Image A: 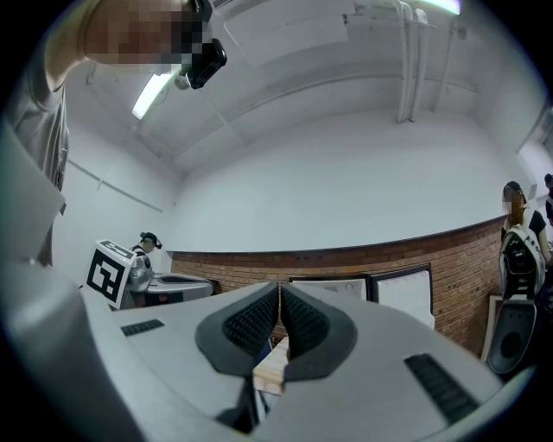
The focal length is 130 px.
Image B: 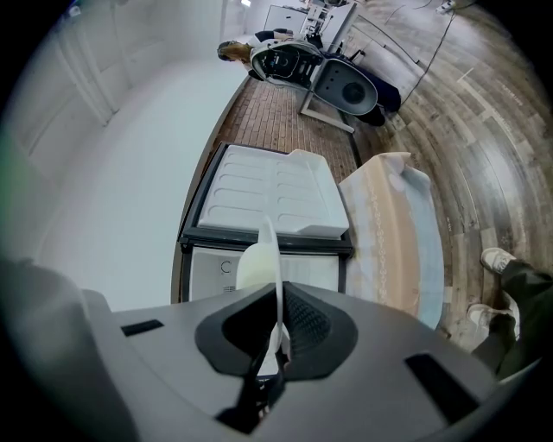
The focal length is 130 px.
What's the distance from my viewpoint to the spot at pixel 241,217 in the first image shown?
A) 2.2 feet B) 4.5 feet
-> B
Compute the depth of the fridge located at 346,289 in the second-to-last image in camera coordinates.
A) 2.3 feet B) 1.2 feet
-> A
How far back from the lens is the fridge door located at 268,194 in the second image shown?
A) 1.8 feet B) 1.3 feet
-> B
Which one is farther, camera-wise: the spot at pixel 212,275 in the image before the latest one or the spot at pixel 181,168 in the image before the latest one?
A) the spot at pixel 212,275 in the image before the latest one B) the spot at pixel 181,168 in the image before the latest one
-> B
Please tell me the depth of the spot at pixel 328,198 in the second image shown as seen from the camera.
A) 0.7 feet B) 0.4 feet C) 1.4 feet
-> C
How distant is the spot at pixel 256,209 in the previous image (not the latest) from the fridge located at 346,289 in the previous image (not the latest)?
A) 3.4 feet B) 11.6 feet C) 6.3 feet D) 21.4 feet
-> A
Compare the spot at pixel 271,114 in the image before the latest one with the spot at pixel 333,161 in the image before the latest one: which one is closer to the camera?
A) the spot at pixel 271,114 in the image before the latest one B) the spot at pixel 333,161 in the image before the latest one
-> B
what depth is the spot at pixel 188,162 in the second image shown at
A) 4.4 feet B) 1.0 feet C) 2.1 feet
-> C
